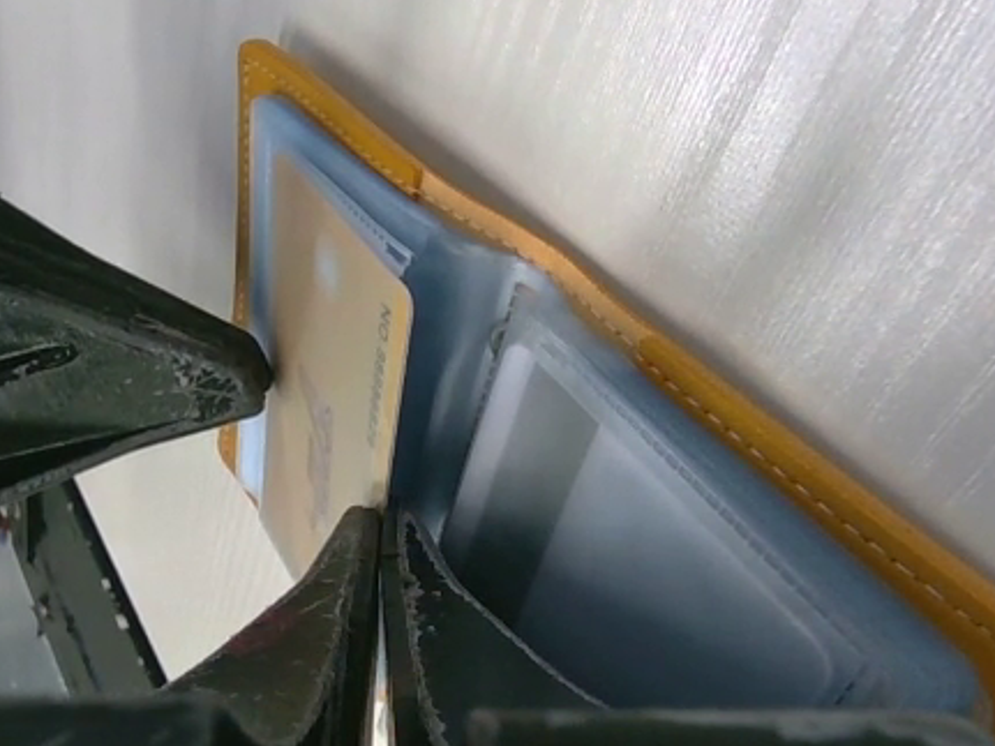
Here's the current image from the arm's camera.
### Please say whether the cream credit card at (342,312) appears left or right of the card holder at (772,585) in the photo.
left

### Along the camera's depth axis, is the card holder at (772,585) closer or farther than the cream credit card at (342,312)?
closer

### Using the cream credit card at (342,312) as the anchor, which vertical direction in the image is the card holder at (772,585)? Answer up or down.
down

